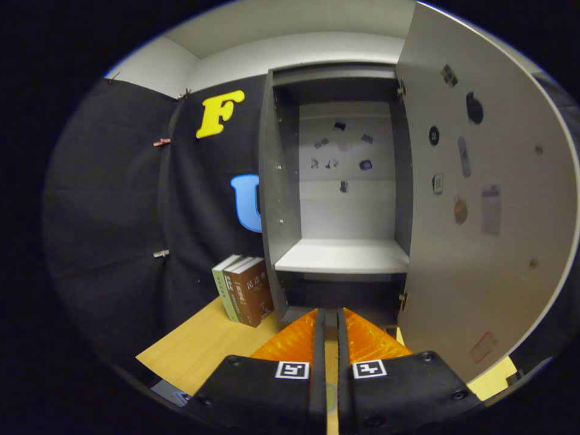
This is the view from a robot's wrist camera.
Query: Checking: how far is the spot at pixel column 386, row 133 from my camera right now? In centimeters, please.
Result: 60.1 centimeters
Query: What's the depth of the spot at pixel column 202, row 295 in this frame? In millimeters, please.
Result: 1032 millimeters
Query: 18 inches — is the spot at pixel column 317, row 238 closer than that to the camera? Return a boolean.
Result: false
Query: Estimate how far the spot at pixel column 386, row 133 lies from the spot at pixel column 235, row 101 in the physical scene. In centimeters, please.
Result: 85.1 centimeters
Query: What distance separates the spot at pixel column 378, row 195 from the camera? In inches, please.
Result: 25.5 inches
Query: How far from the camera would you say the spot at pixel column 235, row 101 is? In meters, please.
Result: 0.917 meters
